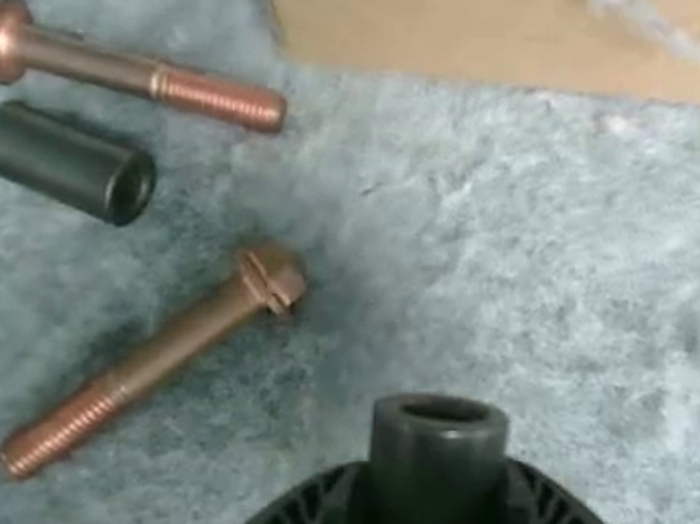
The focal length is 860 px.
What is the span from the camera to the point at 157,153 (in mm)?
214

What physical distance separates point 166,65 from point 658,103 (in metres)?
0.12

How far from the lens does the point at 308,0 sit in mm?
190

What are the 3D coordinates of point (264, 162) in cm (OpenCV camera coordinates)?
(-2.0, -2.3, 21.0)

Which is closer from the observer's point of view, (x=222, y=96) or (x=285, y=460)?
(x=285, y=460)

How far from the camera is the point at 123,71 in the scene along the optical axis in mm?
213

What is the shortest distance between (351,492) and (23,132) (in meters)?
0.13

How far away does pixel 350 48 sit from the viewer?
0.21 metres

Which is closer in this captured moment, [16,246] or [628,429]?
[628,429]

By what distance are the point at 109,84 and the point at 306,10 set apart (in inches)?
2.06

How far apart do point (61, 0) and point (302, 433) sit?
4.87 inches

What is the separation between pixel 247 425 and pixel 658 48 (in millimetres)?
121

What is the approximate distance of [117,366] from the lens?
19.1 cm

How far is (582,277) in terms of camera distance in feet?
0.64

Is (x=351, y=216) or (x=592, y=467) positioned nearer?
(x=592, y=467)

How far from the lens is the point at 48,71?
0.714ft

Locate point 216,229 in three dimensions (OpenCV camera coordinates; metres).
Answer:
(-0.030, -0.007, 0.206)

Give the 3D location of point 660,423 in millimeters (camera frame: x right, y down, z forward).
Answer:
(68, 36, 181)

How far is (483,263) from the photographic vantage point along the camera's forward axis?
19.7 cm

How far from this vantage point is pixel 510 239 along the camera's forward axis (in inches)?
7.81

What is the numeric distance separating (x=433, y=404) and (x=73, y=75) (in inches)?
5.22
